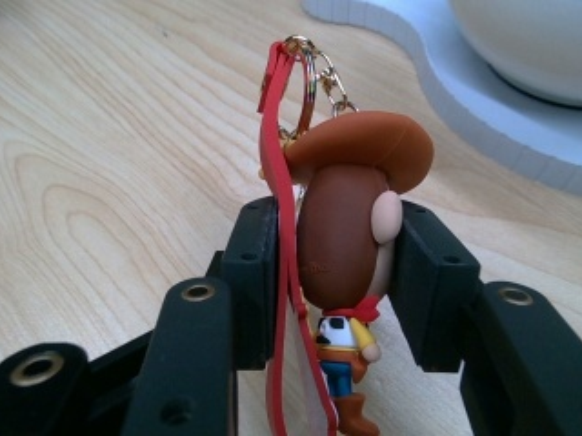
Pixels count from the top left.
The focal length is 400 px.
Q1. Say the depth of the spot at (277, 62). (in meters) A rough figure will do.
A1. 0.11 meters

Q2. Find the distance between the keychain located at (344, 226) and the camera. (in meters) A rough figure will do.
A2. 0.09 meters

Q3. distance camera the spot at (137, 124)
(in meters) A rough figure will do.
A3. 0.20 meters

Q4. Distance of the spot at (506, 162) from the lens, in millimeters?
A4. 166 millimeters

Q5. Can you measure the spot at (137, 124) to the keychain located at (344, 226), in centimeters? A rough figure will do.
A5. 15 centimeters

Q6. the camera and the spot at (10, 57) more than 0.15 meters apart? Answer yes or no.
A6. yes

